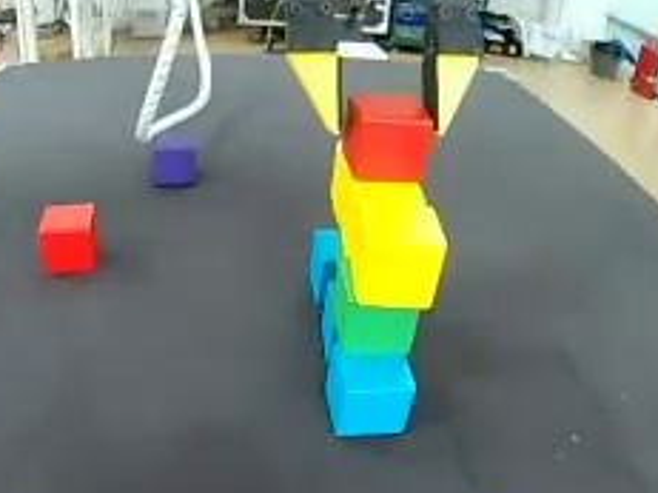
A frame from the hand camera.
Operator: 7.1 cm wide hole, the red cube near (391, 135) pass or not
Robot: yes
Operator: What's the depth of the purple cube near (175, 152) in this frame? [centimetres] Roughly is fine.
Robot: That's 41 cm.
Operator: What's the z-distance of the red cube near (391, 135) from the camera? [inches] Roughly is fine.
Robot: The depth is 9 in.
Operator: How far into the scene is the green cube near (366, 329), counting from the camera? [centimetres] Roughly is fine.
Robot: That's 24 cm.
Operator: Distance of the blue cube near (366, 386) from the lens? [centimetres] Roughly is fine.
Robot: That's 24 cm.
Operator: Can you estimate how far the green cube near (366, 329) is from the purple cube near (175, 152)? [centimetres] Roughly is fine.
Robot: Straight line: 23 cm.
